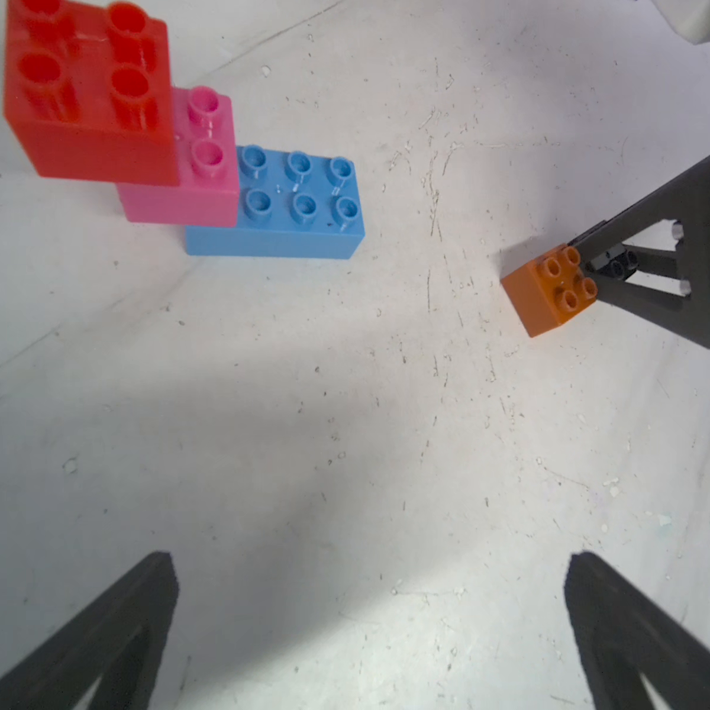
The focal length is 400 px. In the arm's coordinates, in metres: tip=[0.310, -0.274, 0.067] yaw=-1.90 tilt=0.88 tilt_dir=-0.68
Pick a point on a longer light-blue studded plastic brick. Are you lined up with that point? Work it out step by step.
Longer light-blue studded plastic brick: pixel (297, 212)
Going straight down, the gripper lands at: (322, 552)
Error right in the image ≈ -0.022 m
Error up in the image ≈ 0.105 m
Image right, in the arm's axes = (cos(yaw), sin(yaw)) = (cos(-1.90), sin(-1.90)) = (-0.323, -0.946)
Image up, in the arm's axes = (-sin(yaw), cos(yaw)) = (0.946, -0.323)
Move = error right · image right + error up · image up = -0.022 · (-0.323, -0.946) + 0.105 · (0.946, -0.323) = (0.106, -0.013) m
New position = tip + move = (0.310, -0.274) + (0.106, -0.013) = (0.416, -0.287) m
Length of the move = √(0.106² + (-0.013)²) = 0.107 m
Lined up (within 0.02 m)? 0.107 ≥ 0.02, so no
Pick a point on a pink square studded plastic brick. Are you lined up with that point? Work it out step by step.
Pink square studded plastic brick: pixel (180, 197)
Going straight down, the gripper lands at: (322, 552)
Error right in the image ≈ -0.057 m
Error up in the image ≈ 0.092 m
Image right, in the arm's axes = (cos(yaw), sin(yaw)) = (cos(-1.90), sin(-1.90)) = (-0.323, -0.946)
Image up, in the arm's axes = (-sin(yaw), cos(yaw)) = (0.946, -0.323)
Move = error right · image right + error up · image up = -0.057 · (-0.323, -0.946) + 0.092 · (0.946, -0.323) = (0.105, 0.024) m
New position = tip + move = (0.310, -0.274) + (0.105, 0.024) = (0.415, -0.250) m
Length of the move = √(0.105² + 0.024²) = 0.108 m
Lined up (within 0.02 m)? 0.108 ≥ 0.02, so no
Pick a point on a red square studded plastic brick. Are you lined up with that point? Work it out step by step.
Red square studded plastic brick: pixel (89, 92)
Going straight down, the gripper lands at: (322, 552)
Error right in the image ≈ -0.074 m
Error up in the image ≈ 0.096 m
Image right, in the arm's axes = (cos(yaw), sin(yaw)) = (cos(-1.90), sin(-1.90)) = (-0.323, -0.946)
Image up, in the arm's axes = (-sin(yaw), cos(yaw)) = (0.946, -0.323)
Move = error right · image right + error up · image up = -0.074 · (-0.323, -0.946) + 0.096 · (0.946, -0.323) = (0.115, 0.039) m
New position = tip + move = (0.310, -0.274) + (0.115, 0.039) = (0.425, -0.235) m
Length of the move = √(0.115² + 0.039²) = 0.121 m
Lined up (within 0.02 m)? 0.121 ≥ 0.02, so no
